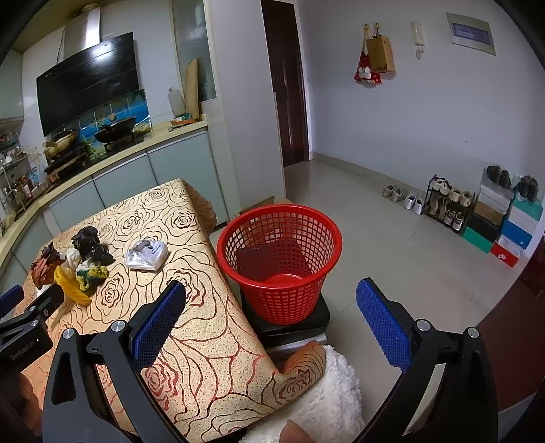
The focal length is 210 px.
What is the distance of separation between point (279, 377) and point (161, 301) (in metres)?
0.16

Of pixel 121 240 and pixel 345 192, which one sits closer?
pixel 121 240

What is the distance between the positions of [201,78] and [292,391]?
4.402ft

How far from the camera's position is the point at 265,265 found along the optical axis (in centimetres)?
47.1

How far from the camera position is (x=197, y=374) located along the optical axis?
16.8 centimetres

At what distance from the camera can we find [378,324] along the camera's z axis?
0.08 m

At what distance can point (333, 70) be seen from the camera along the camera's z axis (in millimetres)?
1618

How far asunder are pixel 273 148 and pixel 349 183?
104.5cm

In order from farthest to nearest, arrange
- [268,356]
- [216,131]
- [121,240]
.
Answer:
[216,131] → [121,240] → [268,356]

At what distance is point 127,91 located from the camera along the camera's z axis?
1024mm

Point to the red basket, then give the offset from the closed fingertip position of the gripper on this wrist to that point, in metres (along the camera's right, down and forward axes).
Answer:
[279,262], offset (0.018, 0.054, 0.352)

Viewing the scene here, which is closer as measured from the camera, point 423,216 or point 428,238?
point 428,238

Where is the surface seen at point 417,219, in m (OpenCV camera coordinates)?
(1.123, -0.034, 1.323)

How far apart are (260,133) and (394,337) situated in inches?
44.28

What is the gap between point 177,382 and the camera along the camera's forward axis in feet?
0.52

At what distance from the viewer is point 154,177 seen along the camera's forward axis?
3.497 feet

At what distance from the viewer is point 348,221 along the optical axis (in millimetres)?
1425

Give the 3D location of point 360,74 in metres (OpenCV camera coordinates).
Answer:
(0.769, -1.289, 1.348)
